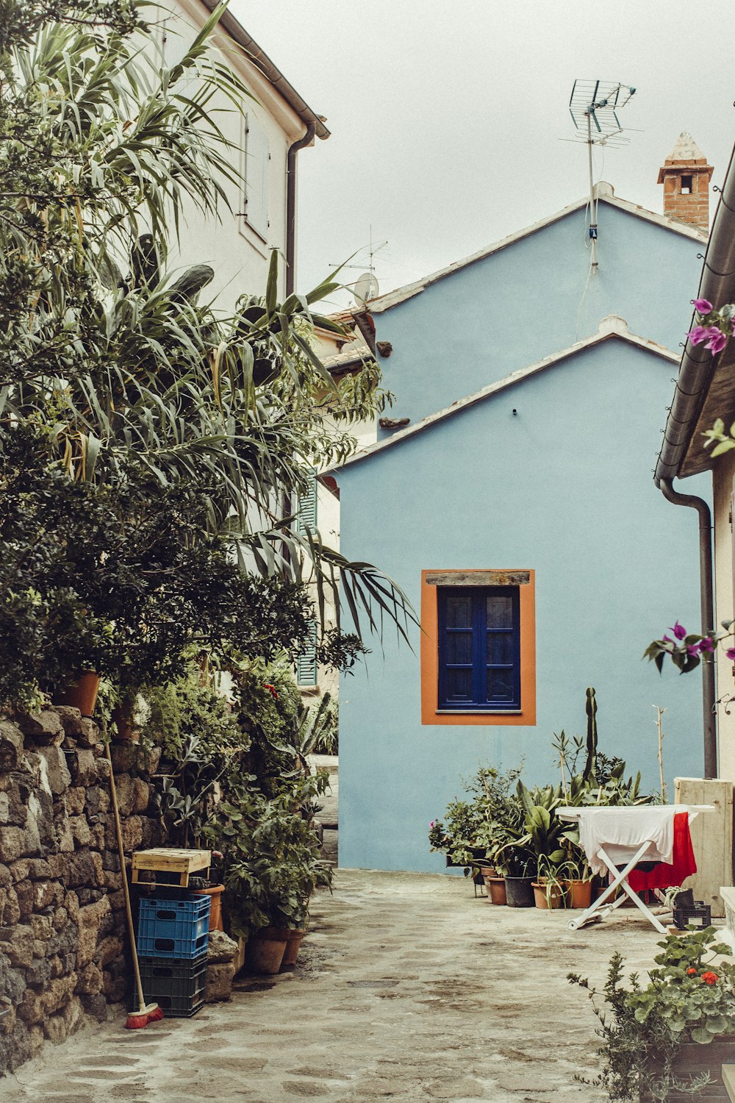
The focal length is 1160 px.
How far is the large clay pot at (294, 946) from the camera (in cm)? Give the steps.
Endpoints: (297, 928), (286, 968)
True size ~ 26.0 cm
Size in the image = sqrt((297 - 286)**2 + (968 - 928)**2) = 41 px
Depth = focal length * true size / size in the image = 1160 * 26.0 / 41 = 735.6 cm
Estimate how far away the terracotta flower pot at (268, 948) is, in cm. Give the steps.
Endpoints: (268, 926), (268, 975)
True size ~ 29.9 cm
Size in the image = 975 - 926 = 49 px
Depth = focal length * true size / size in the image = 1160 * 29.9 / 49 = 707.8 cm
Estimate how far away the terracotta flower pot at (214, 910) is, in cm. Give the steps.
Endpoints: (212, 885), (219, 930)
True size ~ 26.0 cm
Size in the image = sqrt((219 - 212)**2 + (930 - 885)**2) = 46 px
Depth = focal length * true size / size in the image = 1160 * 26.0 / 46 = 655.7 cm
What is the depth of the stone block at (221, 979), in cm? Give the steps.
Endpoints: (219, 962), (219, 1001)
True size ~ 21.7 cm
Size in the image = 1001 - 962 = 39 px
Depth = focal length * true size / size in the image = 1160 * 21.7 / 39 = 645.4 cm
